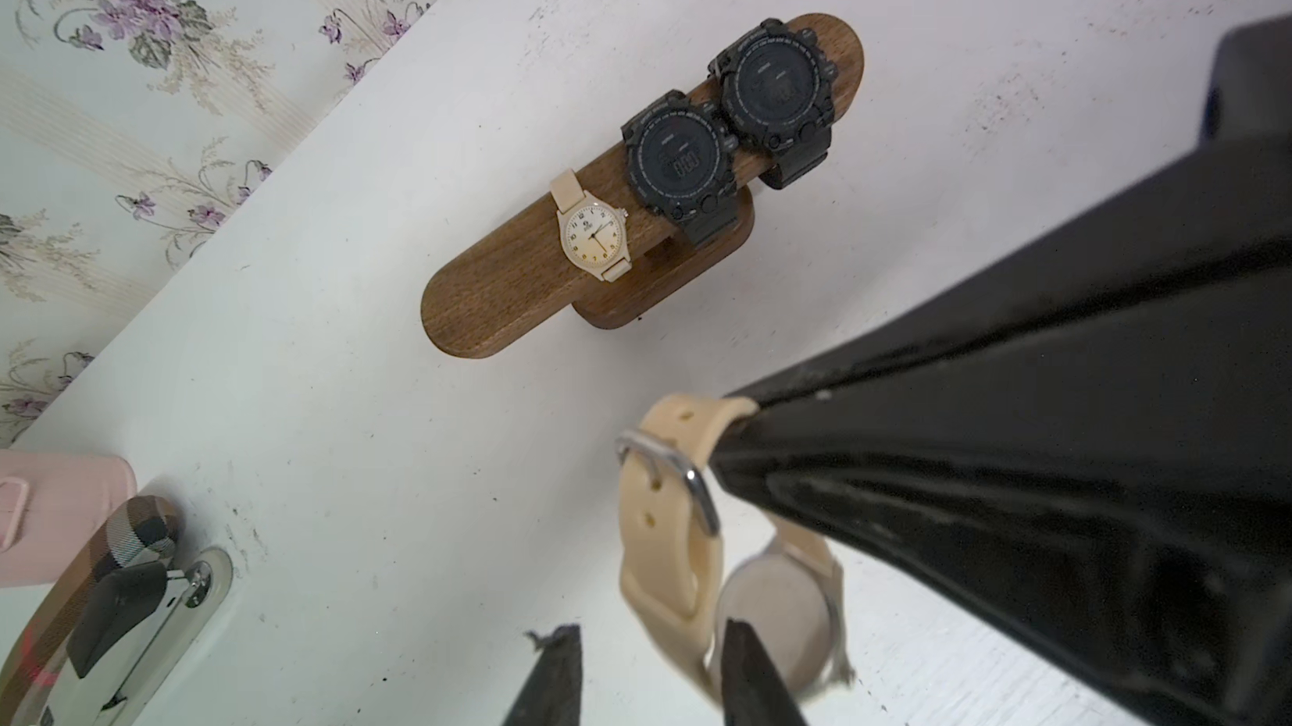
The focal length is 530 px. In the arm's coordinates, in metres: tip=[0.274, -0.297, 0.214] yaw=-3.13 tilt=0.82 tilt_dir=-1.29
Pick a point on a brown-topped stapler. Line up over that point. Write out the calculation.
Brown-topped stapler: at (106, 622)
Spot straight below the gripper: (759, 572)
Error right in the picture ≈ -0.390 m
Error up in the picture ≈ -0.028 m
Picture right, in the arm's axes = (cos(yaw), sin(yaw)) = (cos(-3.13), sin(-3.13)) = (-1.000, -0.012)
Picture up, in the arm's axes = (-sin(yaw), cos(yaw)) = (0.012, -1.000)
Move = error right × picture right + error up × picture up = -0.390 × (-1.000, -0.012) + (-0.028) × (0.012, -1.000) = (0.390, 0.033) m
New position = tip + move = (0.274, -0.297) + (0.390, 0.033) = (0.664, -0.264) m
Distance to move = √(0.390² + 0.033²) = 0.391 m
Lined up before the move (within 0.02 m)? 0.391 ≥ 0.02, so no
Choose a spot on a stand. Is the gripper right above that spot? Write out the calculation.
Stand: at (497, 298)
Spot straight below the gripper: (759, 572)
Error right in the picture ≈ -0.116 m
Error up in the picture ≈ 0.126 m
Picture right, in the arm's axes = (cos(yaw), sin(yaw)) = (cos(-3.13), sin(-3.13)) = (-1.000, -0.012)
Picture up, in the arm's axes = (-sin(yaw), cos(yaw)) = (0.012, -1.000)
Move = error right × picture right + error up × picture up = -0.116 × (-1.000, -0.012) + 0.126 × (0.012, -1.000) = (0.118, -0.125) m
New position = tip + move = (0.274, -0.297) + (0.118, -0.125) = (0.392, -0.422) m
Distance to move = √(0.118² + (-0.125)²) = 0.172 m
Lined up (within 0.02 m)? 0.172 ≥ 0.02, so no
